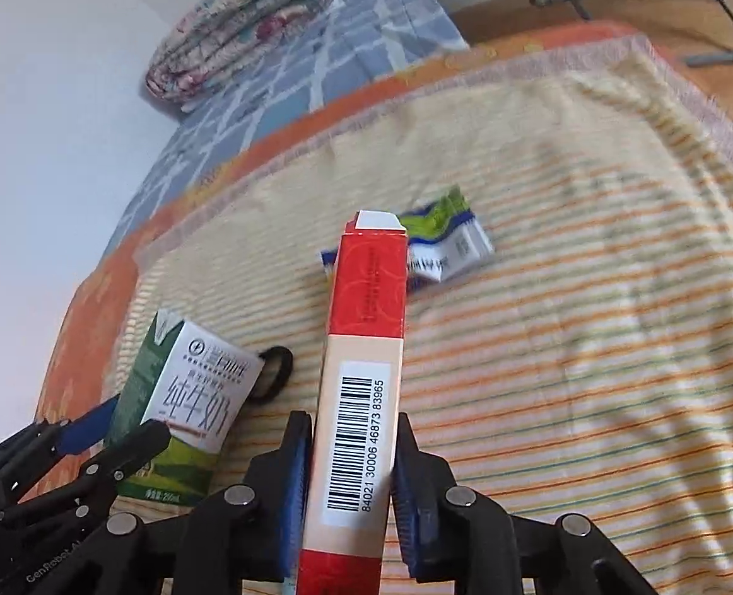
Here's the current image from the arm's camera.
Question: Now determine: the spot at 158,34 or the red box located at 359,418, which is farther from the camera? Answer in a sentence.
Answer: Comparing the red box located at 359,418 and the spot at 158,34, the more distant object is the spot at 158,34.

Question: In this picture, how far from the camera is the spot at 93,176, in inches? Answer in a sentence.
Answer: The depth of the spot at 93,176 is 35.7 in.

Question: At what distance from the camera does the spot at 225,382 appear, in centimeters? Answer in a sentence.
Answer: From where the picture was taken, the spot at 225,382 is about 20.4 cm away.

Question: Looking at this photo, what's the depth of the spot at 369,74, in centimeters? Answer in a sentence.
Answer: Measured from the camera, the spot at 369,74 is 50.5 cm away.

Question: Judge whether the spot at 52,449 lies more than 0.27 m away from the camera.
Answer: No

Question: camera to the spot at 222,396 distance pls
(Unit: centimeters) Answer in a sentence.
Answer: Seen from the camera, the spot at 222,396 lies at a depth of 20.4 cm.

